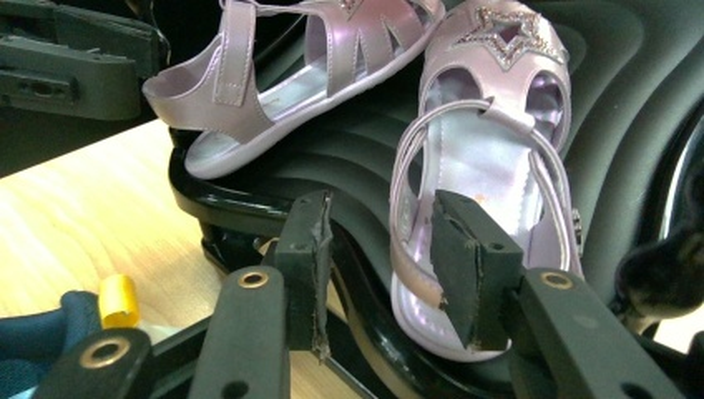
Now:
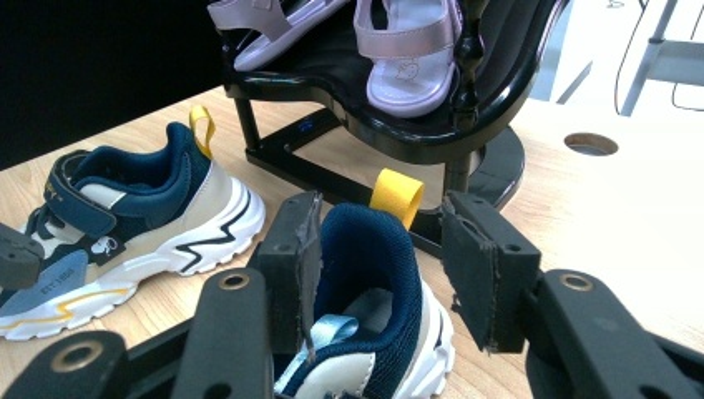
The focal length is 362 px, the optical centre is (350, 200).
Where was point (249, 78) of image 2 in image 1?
[208, 196]
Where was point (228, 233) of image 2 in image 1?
out of view
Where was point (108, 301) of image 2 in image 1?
out of view
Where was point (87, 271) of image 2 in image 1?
out of view
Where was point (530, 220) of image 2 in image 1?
out of view
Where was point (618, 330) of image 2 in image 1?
on the gripper
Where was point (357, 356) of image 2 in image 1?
out of view
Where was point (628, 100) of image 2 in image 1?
hidden
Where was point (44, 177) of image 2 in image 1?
out of view
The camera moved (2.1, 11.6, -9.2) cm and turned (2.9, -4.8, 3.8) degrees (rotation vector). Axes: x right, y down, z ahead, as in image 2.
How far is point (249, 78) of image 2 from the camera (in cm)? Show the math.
Same point in image 1: (208, 196)
Lens distortion: small
Corrected for the turn = (208, 196) rotated by (-2.9, 4.8, -3.8) degrees = (242, 222)
Disparity in y = 222 − 78 = 144 px
Pixels from centre = 222 − 200 = 22 px
Depth = (focal length × move down − pixels from centre × move ahead) / disparity = (362 × 11.6 − 22 × (-9.2)) / 144 = (4199.2 − (-202.4)) / 144 = 4401.6 / 144 = 30.6 cm
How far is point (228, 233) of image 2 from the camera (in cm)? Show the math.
Same point in image 1: out of view, so can't triangulate
Estimated depth ≈ 27.9 cm
